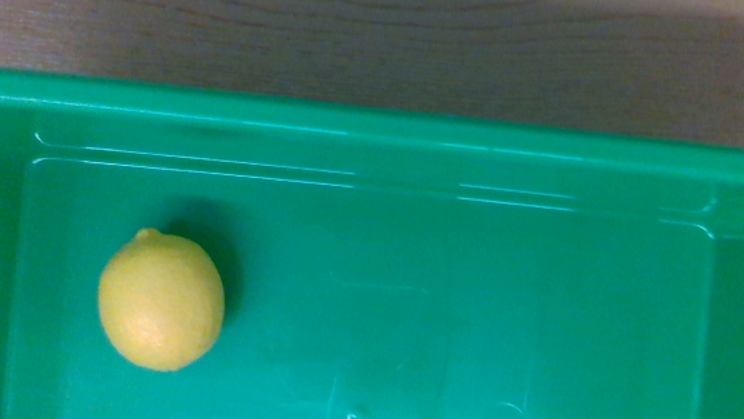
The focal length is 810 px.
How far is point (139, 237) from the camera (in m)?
0.37
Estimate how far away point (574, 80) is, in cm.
41.6
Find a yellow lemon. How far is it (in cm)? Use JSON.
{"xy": [159, 284], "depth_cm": 35.7}
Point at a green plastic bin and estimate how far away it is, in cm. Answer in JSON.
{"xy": [469, 304], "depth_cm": 41.3}
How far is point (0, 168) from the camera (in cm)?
38.5
